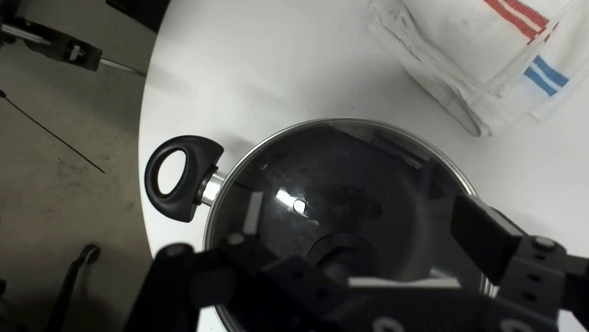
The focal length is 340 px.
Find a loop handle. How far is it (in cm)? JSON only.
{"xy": [198, 168], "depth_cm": 30.4}
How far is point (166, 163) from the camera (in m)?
0.42
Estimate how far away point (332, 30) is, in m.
0.38
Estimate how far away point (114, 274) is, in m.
1.17
